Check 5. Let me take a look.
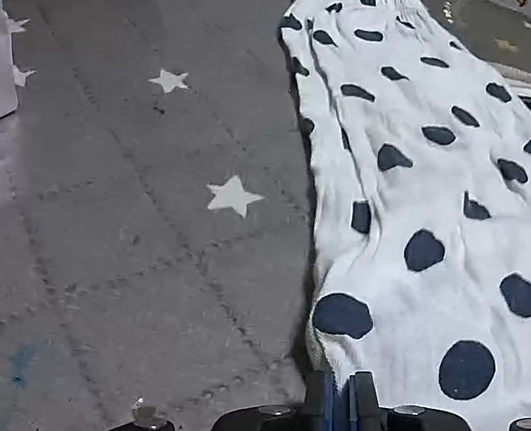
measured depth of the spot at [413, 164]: 267 millimeters
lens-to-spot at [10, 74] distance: 244 millimeters
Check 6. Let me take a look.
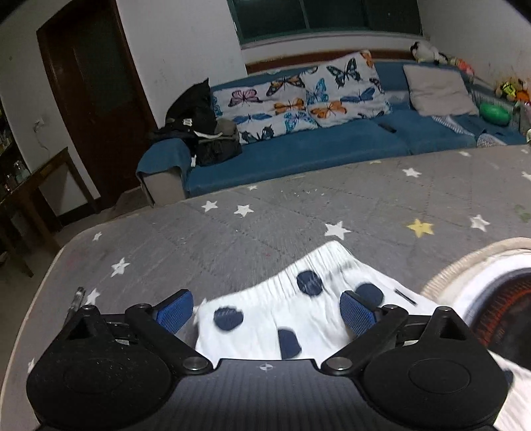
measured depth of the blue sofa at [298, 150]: 1147 millimeters
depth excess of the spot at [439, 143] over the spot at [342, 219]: 792 millimeters
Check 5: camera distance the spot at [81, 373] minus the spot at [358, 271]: -36 millimeters
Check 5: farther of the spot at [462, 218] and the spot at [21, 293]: the spot at [462, 218]
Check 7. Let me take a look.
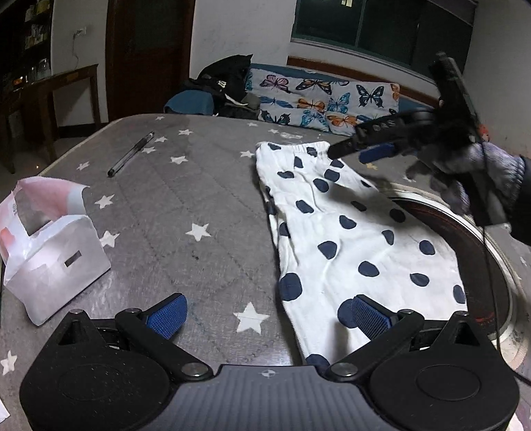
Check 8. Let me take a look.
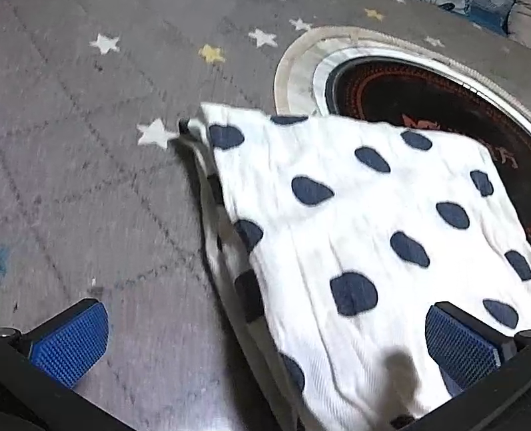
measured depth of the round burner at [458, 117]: 403 millimeters
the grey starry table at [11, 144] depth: 226 millimeters
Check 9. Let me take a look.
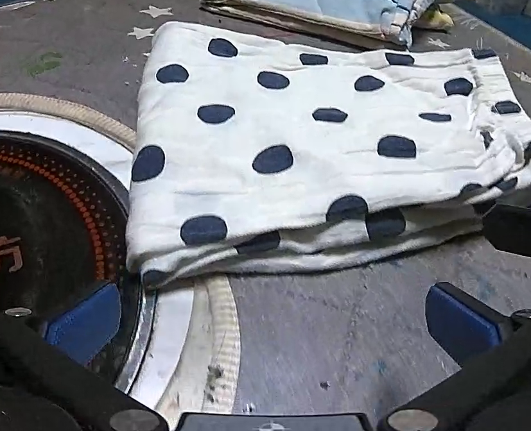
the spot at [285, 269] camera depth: 217 millimeters
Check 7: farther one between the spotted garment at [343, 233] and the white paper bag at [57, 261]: the spotted garment
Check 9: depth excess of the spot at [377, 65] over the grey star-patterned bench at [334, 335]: 113 millimeters
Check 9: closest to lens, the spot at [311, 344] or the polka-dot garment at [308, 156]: the spot at [311, 344]
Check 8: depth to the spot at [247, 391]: 182 millimeters
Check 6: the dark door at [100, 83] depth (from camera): 1445 millimeters
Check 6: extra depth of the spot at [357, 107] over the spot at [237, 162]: 196 millimeters
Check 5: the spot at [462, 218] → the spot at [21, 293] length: 185 millimeters
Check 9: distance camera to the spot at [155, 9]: 415 millimeters
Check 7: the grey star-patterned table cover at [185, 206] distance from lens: 256 millimeters
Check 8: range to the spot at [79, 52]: 296 millimeters
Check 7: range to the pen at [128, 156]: 325 millimeters
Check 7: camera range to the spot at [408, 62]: 2126 millimeters
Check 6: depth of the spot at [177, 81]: 1481 millimeters
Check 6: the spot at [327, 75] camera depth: 1331 millimeters
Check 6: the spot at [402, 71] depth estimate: 1336 millimeters
